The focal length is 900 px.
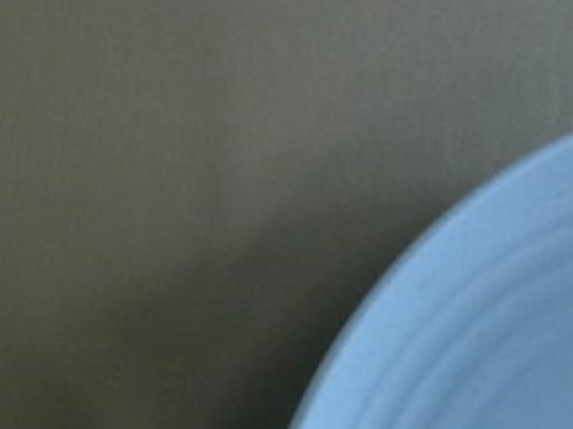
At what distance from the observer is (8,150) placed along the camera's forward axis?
7.15 inches

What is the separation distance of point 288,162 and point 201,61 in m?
0.03

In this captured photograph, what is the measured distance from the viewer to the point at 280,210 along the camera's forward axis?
0.645ft

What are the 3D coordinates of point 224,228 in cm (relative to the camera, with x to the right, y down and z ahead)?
(-1.3, 0.3, 19.3)

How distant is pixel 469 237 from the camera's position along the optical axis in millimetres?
182

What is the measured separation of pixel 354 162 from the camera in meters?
0.20

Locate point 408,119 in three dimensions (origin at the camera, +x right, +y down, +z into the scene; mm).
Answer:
(27, -21, 206)

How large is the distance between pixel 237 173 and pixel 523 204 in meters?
0.06

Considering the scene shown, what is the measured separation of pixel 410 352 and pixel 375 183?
40mm

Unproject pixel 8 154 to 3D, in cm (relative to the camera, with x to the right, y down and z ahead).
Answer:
(-5.7, -1.2, 18.2)

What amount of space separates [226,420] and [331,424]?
2.6 centimetres

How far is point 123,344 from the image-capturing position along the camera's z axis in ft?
0.61

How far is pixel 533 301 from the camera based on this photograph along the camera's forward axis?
0.652 ft

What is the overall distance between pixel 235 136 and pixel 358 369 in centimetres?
5.6

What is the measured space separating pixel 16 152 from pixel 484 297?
102mm

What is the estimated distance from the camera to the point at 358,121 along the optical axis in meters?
0.20

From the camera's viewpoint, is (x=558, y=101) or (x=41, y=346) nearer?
(x=41, y=346)

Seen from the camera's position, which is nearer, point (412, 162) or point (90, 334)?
point (90, 334)

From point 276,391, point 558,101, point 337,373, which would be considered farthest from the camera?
point 558,101

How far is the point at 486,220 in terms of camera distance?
0.18 m

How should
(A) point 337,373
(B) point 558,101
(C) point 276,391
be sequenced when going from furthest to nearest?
(B) point 558,101
(C) point 276,391
(A) point 337,373

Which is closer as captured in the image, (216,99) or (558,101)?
(216,99)

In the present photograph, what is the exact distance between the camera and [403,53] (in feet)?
0.68
